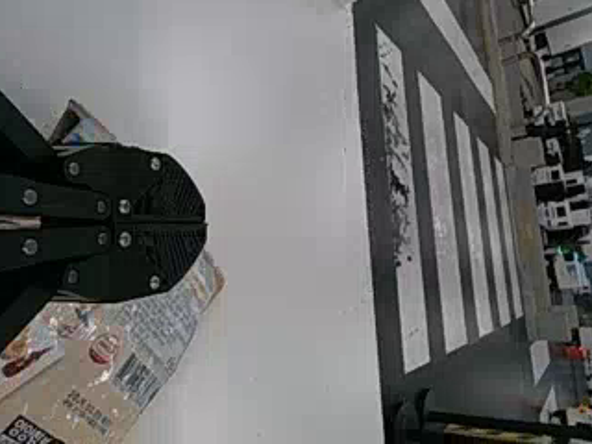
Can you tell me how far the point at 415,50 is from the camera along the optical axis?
128.30 inches

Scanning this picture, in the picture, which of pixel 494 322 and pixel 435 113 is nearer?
pixel 435 113

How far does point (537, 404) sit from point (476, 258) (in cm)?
323.2

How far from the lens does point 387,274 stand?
2.30 metres

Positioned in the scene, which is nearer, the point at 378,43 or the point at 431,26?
the point at 378,43

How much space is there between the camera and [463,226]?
12.054 ft

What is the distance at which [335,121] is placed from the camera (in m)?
0.56

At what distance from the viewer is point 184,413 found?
1.047 ft

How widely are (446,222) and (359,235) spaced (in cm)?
296.2

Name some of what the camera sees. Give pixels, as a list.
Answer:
- beige bag (130, 361)

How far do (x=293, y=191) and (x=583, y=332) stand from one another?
1243.7 cm

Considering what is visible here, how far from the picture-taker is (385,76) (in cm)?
269.3

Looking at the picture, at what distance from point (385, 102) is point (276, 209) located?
2389 millimetres

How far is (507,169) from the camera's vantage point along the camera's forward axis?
5979mm

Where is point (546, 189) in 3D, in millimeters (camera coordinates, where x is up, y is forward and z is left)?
(672, 7869, -5190)

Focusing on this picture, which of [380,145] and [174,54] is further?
[380,145]

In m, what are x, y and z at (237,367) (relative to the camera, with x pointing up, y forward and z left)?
(-0.131, 0.367, 0.051)

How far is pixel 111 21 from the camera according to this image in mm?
321
